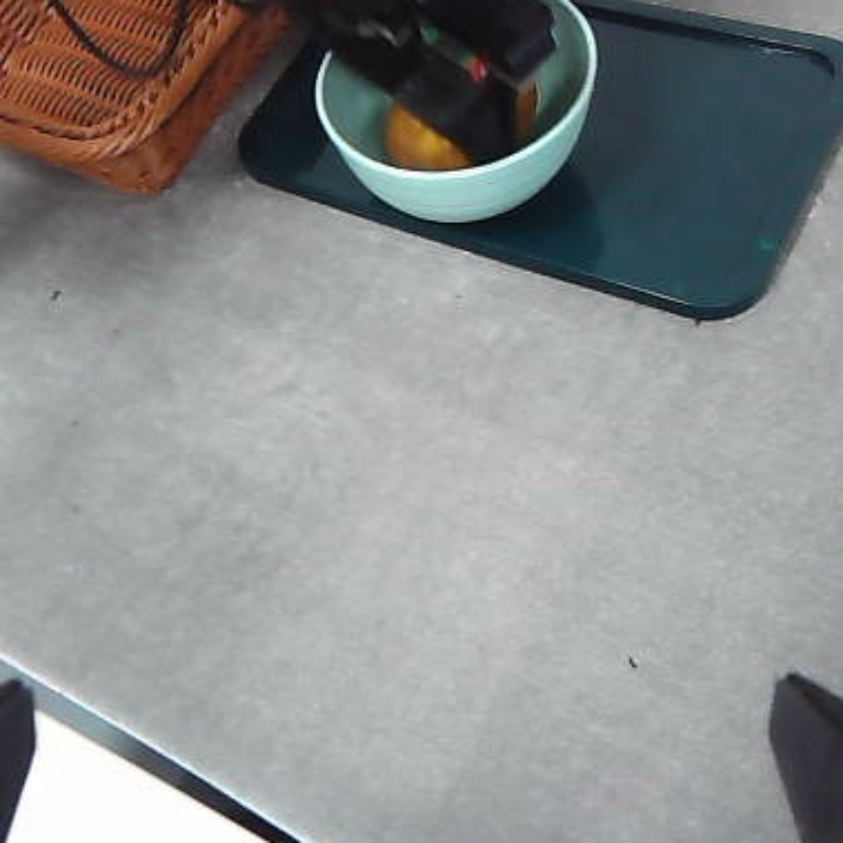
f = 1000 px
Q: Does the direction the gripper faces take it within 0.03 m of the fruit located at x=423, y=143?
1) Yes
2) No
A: 2
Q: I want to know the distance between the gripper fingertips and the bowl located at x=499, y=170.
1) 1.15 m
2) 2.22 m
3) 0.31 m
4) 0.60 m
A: 3
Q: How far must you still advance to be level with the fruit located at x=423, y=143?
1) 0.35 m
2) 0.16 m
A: 1
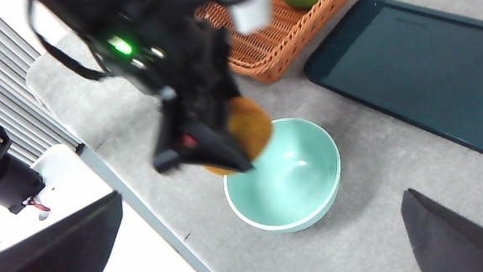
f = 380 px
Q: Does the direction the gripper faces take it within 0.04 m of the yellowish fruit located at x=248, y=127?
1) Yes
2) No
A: 2
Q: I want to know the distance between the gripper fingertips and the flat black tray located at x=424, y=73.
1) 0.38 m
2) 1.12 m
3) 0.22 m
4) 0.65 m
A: 1
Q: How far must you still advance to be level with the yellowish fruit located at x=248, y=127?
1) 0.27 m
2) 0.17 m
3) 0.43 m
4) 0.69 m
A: 2
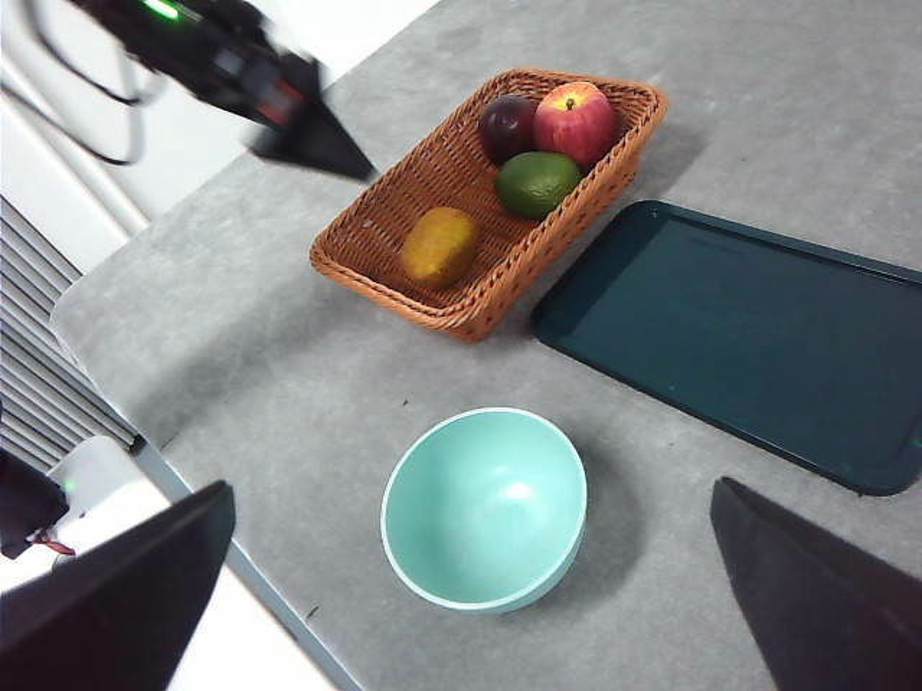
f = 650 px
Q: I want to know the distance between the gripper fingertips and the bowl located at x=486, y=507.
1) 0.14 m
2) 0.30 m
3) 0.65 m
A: 2
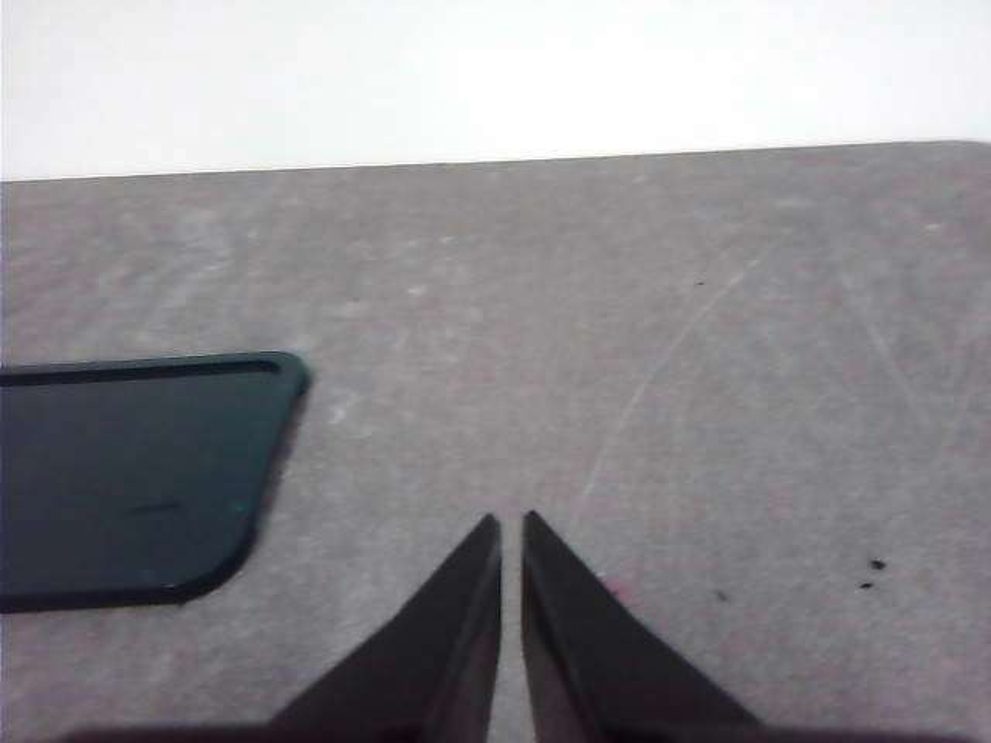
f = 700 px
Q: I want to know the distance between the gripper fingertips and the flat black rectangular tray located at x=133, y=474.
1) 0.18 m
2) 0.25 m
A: 2
